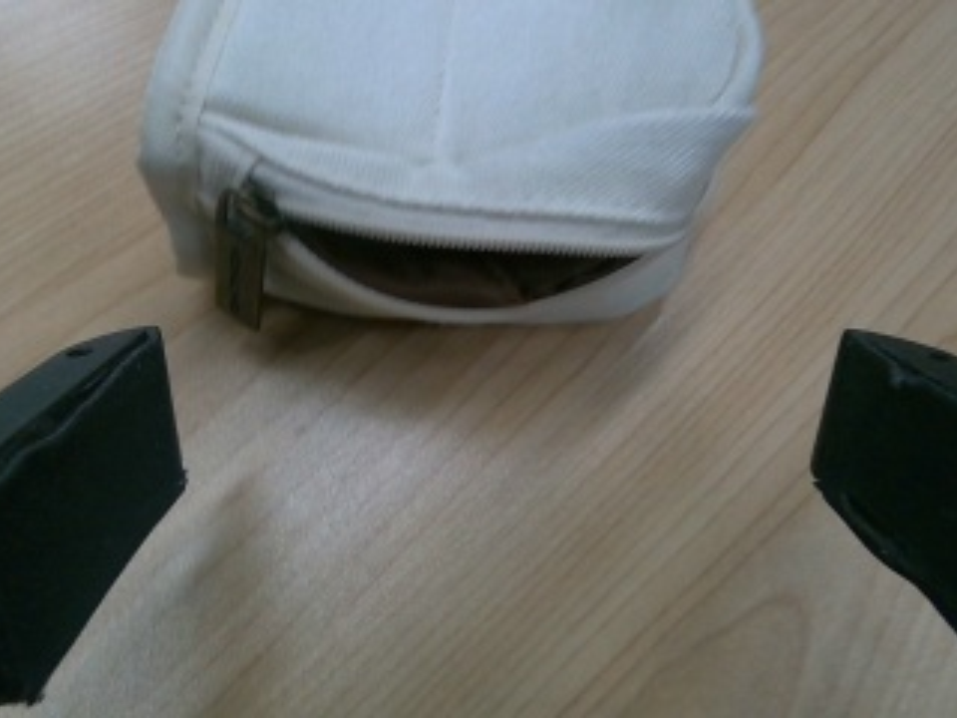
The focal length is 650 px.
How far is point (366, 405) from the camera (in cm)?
12.4
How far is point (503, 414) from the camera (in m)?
0.125
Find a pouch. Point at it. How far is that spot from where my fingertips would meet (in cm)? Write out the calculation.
Where the fingertips would meet: pixel (513, 396), depth ≈ 11.2 cm
Pouch: pixel (465, 136), depth ≈ 10.1 cm
Forward = object depth - fingertip depth = 10.1 - 11.2 = -1.1 cm
Right of the fingertips ≈ -0.9 cm
Down from the fingertips ≈ -4.2 cm
Distance = sqrt(forward^2 + right^2 + down^2) = sqrt((-1.1)^2 + (-0.9)^2 + (-4.2)^2) = 4.4 cm
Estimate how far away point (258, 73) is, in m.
0.102
